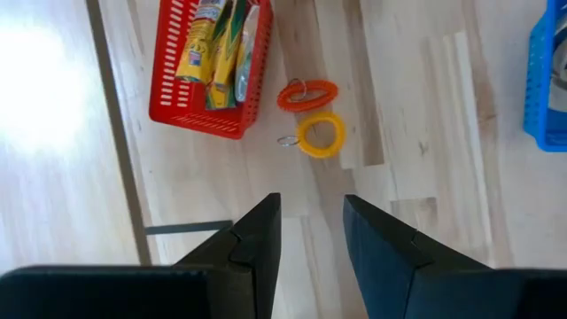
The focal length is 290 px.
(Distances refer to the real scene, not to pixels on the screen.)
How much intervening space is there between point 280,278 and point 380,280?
0.979 feet

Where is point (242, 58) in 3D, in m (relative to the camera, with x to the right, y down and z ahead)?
(-0.044, -0.105, 0.293)

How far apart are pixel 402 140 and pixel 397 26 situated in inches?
4.40

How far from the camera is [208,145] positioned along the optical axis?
35.5 centimetres

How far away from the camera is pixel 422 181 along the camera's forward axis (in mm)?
289

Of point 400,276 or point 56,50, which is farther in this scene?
point 56,50

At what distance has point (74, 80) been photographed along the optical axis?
0.706ft

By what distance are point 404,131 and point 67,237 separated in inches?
12.62

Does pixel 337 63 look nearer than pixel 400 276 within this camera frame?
No

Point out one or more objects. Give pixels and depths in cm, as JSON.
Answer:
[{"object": "red basket", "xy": [209, 66], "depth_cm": 29.8}]

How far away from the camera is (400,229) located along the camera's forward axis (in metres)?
0.076

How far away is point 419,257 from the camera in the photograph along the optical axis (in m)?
0.062

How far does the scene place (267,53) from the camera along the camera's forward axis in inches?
12.54

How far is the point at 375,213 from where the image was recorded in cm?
8.8

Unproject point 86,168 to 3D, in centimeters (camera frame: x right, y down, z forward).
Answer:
(-15.6, 0.6, 22.2)

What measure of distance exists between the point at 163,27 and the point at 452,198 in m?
0.341

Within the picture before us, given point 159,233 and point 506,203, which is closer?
point 506,203

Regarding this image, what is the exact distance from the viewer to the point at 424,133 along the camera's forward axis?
0.283m
